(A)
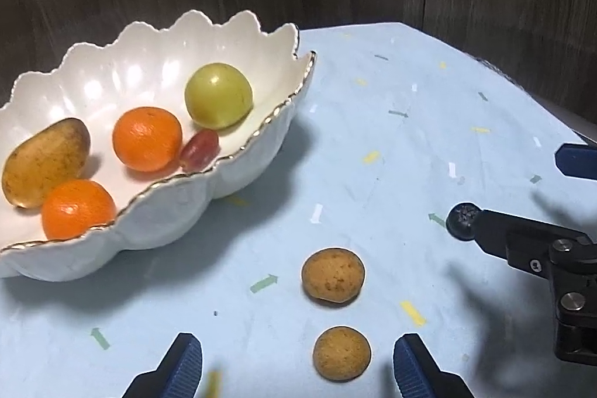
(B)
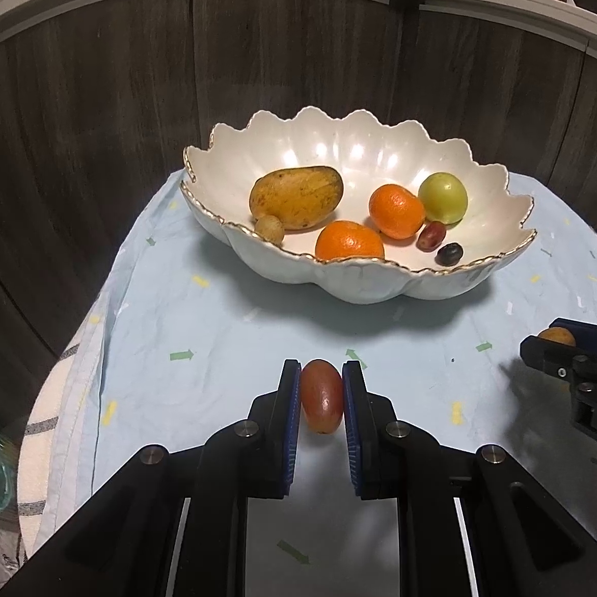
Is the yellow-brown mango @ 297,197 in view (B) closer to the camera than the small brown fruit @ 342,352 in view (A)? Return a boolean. False
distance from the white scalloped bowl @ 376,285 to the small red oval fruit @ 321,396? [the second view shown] About 6.3 cm
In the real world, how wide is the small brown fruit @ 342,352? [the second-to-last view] About 2.4 cm
